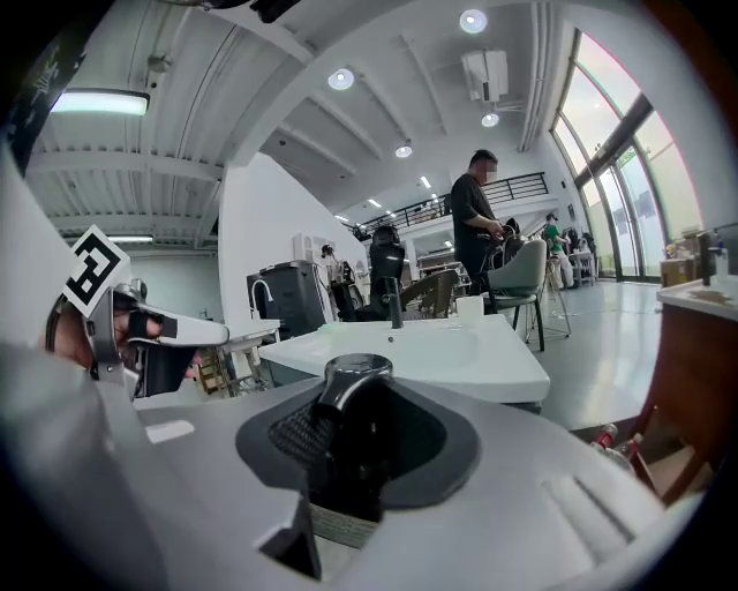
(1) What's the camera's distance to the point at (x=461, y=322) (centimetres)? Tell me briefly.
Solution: The point at (x=461, y=322) has a depth from the camera of 47.9 centimetres.
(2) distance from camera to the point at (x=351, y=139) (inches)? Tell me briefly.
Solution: In camera coordinates, the point at (x=351, y=139) has a depth of 192.3 inches.
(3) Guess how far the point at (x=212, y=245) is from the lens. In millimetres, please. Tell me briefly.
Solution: The range from the camera to the point at (x=212, y=245) is 3433 millimetres.
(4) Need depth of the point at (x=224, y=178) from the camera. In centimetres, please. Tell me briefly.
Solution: Measured from the camera, the point at (x=224, y=178) is 147.8 centimetres away.
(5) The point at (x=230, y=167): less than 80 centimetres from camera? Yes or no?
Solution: no
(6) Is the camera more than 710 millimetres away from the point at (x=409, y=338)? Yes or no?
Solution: no
